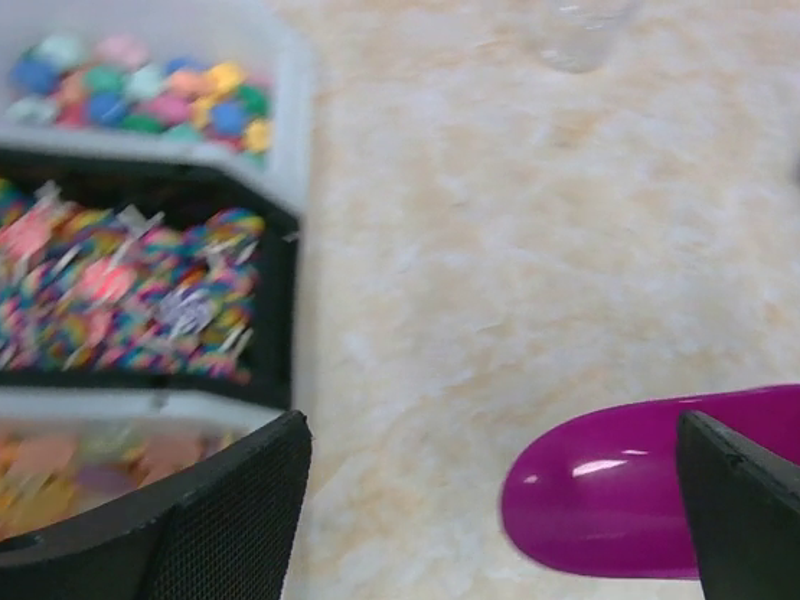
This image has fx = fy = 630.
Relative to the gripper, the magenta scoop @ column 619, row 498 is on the right.
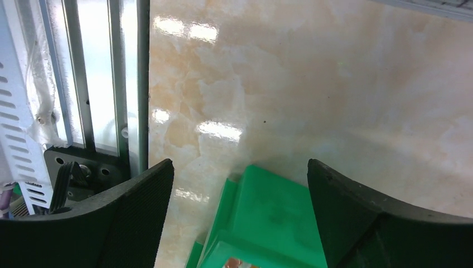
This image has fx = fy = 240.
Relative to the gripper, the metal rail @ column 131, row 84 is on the left.
